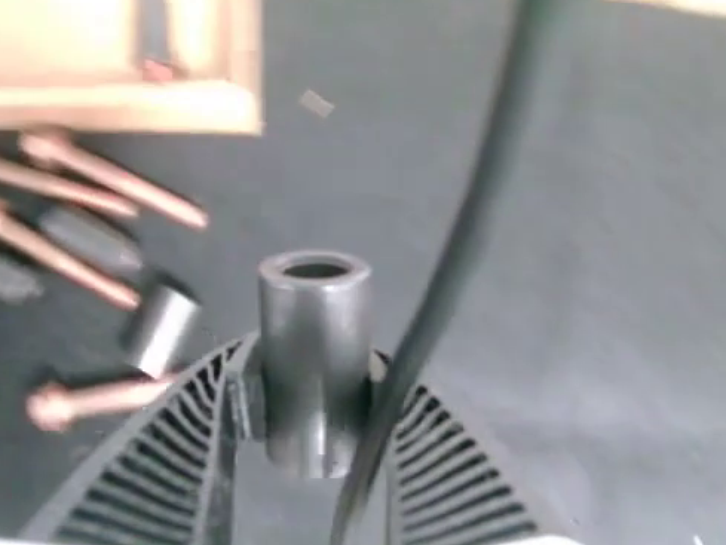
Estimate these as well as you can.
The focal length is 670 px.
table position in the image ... (630, 281)
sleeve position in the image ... (314, 331)
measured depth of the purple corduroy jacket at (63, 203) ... no purple corduroy jacket in view
